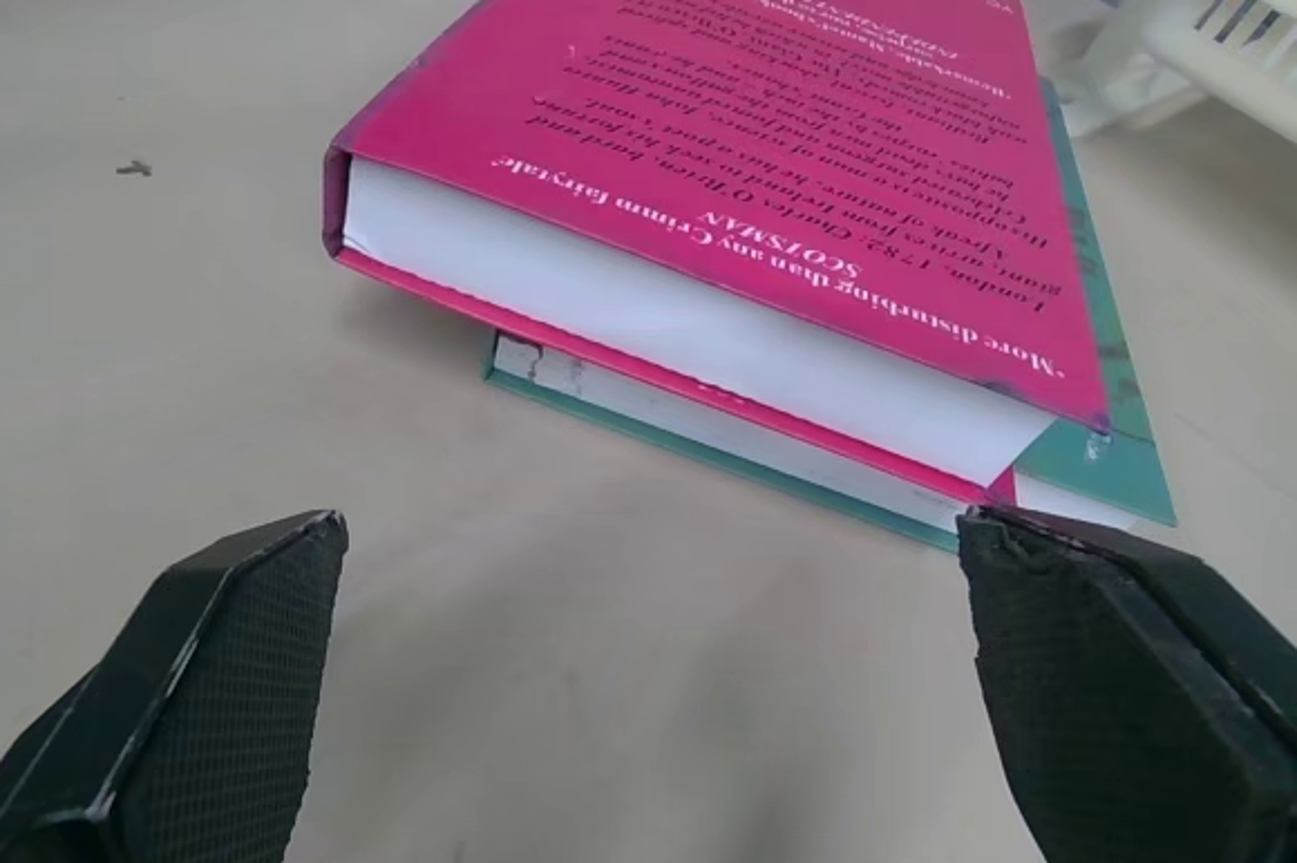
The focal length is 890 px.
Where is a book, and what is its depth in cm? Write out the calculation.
Pixel: (732, 155)
Endpoints: (436, 43), (1080, 281)
Size in pixels = √((1080 − 436)² + (281 − 43)²) = 687 px
Actual size ≈ 15.6 cm
Depth = focal length × actual size ÷ size in pixels = 890 × 15.6 ÷ 687 = 20.2 cm
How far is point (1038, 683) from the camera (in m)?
0.08
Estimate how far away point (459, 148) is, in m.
0.17
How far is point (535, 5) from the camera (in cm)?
22.3
